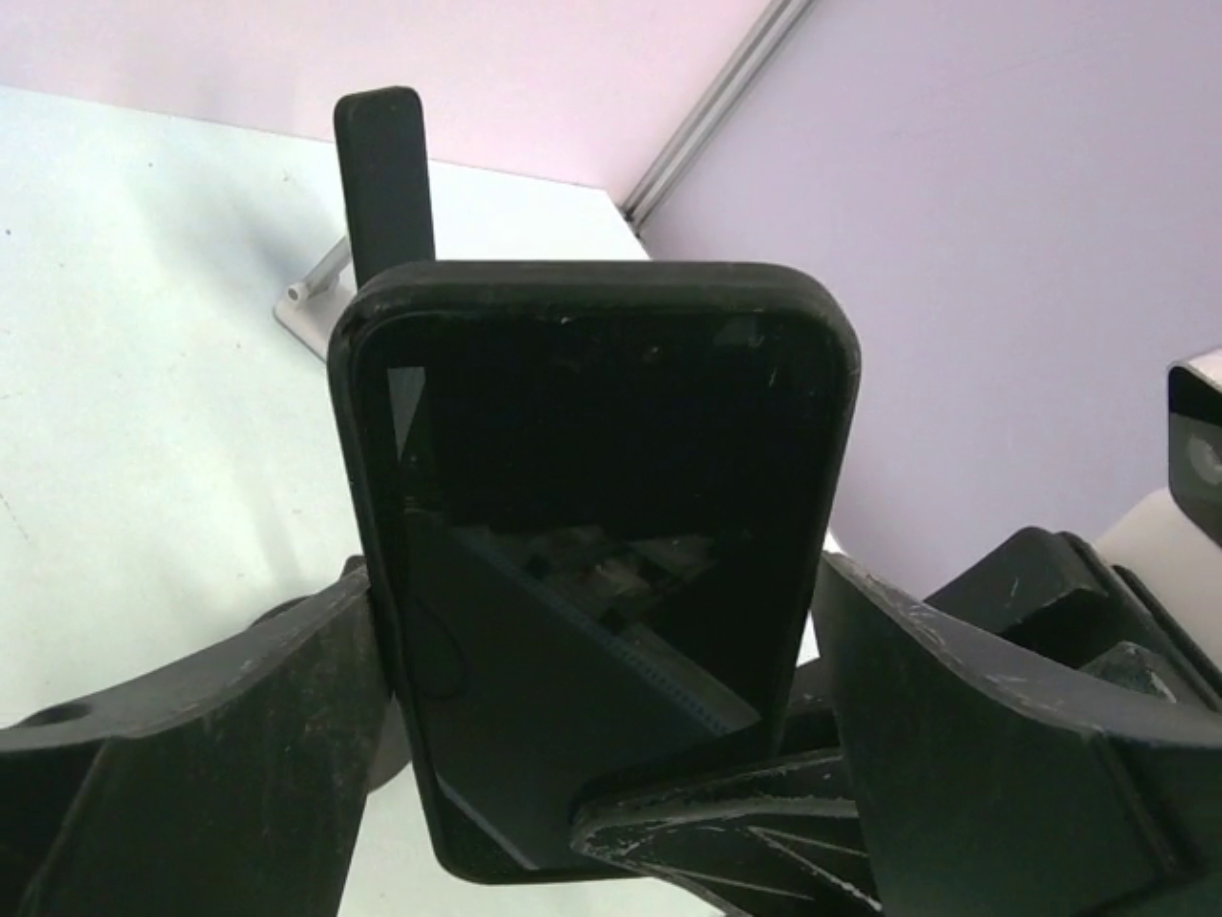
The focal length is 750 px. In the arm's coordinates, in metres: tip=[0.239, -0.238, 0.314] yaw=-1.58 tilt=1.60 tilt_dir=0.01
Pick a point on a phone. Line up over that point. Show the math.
Phone: pixel (592, 449)
Where the gripper would land: (246, 875)
Offset right in the picture ≈ -0.026 m (as if seen from straight overhead; perspective puts the point's pixel right of the landing spot)
Offset up in the picture ≈ -0.011 m (as if seen from straight overhead; perspective puts the point's pixel above the landing spot)
Picture right, in the arm's axes = (cos(yaw), sin(yaw)) = (cos(-1.58), sin(-1.58)) = (-0.009, -1.000)
Picture up, in the arm's axes = (-sin(yaw), cos(yaw)) = (1.000, -0.009)
Move = offset right × picture right + offset up × picture up = -0.026 × (-0.009, -1.000) + (-0.011) × (1.000, -0.009) = (-0.011, 0.026) m
Goal = tip + move = (0.239, -0.238) + (-0.011, 0.026) = (0.228, -0.212) m
Distance to move = √((-0.011)² + 0.026²) = 0.028 m
Lined up already (within 0.02 m)? 0.028 ≥ 0.02, so no
